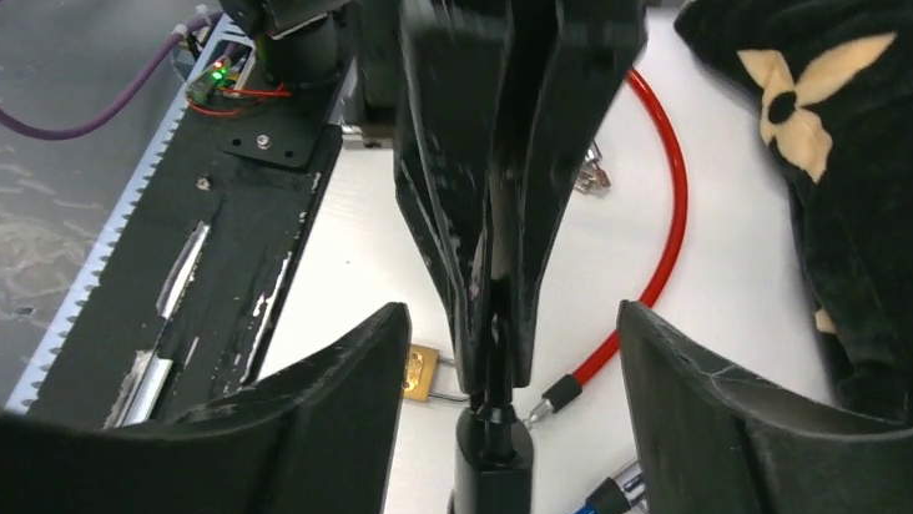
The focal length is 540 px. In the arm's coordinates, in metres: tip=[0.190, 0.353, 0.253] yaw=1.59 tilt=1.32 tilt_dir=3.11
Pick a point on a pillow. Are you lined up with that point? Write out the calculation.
Pillow: pixel (891, 65)
Spot straight below the gripper: (505, 326)
Gap right in the picture ~ 0.305 m
Gap up in the picture ~ 0.247 m
Picture right, in the arm's axes = (cos(yaw), sin(yaw)) = (cos(1.59), sin(1.59)) = (-0.019, 1.000)
Picture up, in the arm's axes = (-sin(yaw), cos(yaw)) = (-1.000, -0.019)
Move = gap right * picture right + gap up * picture up = 0.305 * (-0.019, 1.000) + 0.247 * (-1.000, -0.019) = (-0.253, 0.300) m
Goal = tip + move = (0.190, 0.353) + (-0.253, 0.300) = (-0.063, 0.653) m
Distance to move = sqrt((-0.253)**2 + 0.300**2) = 0.392 m
Lined up (within 0.02 m)? 0.392 >= 0.02, so no
